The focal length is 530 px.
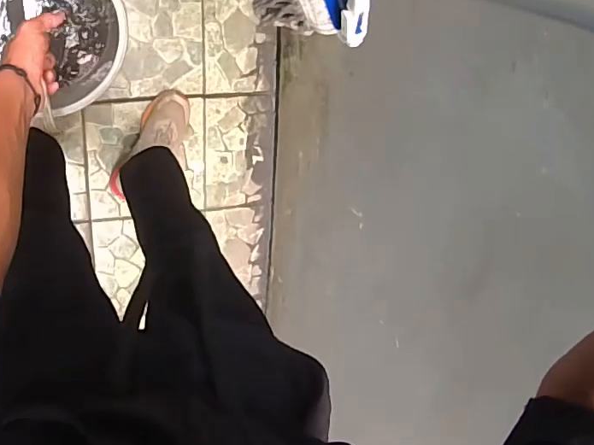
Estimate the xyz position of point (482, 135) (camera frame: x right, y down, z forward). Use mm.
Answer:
(255, -108, 676)

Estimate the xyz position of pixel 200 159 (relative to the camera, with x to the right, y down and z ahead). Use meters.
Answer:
(-0.246, -0.163, 1.333)

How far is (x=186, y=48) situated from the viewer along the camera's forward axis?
47.93 inches

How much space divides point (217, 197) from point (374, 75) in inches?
24.97

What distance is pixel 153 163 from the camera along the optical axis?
1086 mm

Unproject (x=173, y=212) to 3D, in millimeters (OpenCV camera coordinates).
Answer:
(-234, -19, 986)

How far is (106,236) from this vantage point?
1307 mm

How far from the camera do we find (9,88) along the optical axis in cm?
43.3

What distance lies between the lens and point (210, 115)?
1302 millimetres

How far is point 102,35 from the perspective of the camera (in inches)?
31.66

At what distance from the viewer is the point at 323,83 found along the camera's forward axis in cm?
109.3

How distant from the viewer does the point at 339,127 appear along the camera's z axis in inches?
41.97

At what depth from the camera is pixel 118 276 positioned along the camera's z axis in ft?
4.41
